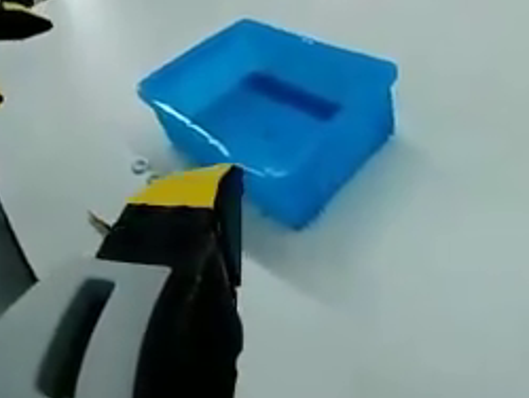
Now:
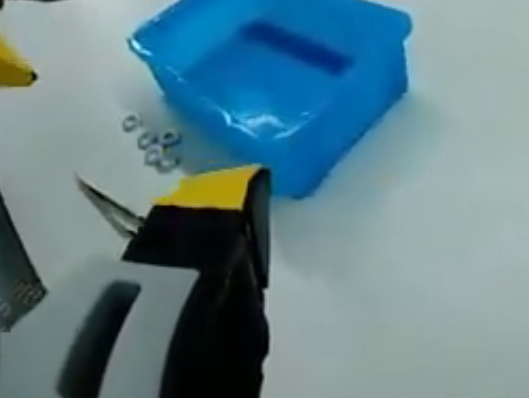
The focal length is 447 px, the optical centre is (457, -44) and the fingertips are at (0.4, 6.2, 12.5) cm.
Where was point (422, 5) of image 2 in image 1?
[407, 54]
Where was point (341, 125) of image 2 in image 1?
[334, 165]
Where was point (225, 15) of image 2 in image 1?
[226, 68]
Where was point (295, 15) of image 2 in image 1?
[290, 67]
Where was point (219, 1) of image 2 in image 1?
[220, 54]
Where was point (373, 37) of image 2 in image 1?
[361, 84]
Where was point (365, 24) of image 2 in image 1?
[353, 73]
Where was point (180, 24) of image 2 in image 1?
[185, 76]
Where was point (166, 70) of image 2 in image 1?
[173, 118]
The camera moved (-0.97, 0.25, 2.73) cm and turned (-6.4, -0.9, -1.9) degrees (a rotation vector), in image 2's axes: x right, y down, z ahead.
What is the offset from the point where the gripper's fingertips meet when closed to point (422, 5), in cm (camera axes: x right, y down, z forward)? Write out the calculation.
Match in image 1: (407, 54)
Lens distortion: small
Without the rotation = (407, 54) rotated by (6.4, 0.9, 1.9) degrees = (413, 1)
Parallax in x = 413 - 422 = -9 px, too small to triangulate
Depth ~ 36.6 cm
Right of the camera = (x - centre x) * depth / focal length = (422 - 457) * 36.6 / 447 = -2.9 cm
Down from the camera = (y - centre y) * depth / focal length = (5 - (-44)) * 36.6 / 447 = 4.0 cm
From the fingertips = (right, down, depth) - fingertips = (-2.9, 4.0, 36.6) - (0.4, 6.2, 12.5) = (-3.3, -2.2, 24.1) cm
Between the fingers? no
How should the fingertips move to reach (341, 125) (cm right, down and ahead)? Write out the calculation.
Match in image 1: (334, 165)
Lens distortion: too large to triangulate
Depth ~ 21.5 cm
Right of the camera ~ -6.0 cm
Down from the camera ~ 8.8 cm
From the fingertips = (right, down, depth) - fingertips = (-6.0, 8.8, 21.5) - (0.4, 6.2, 12.5) = (-6.4, 2.6, 9.0) cm
Between the fingers? no
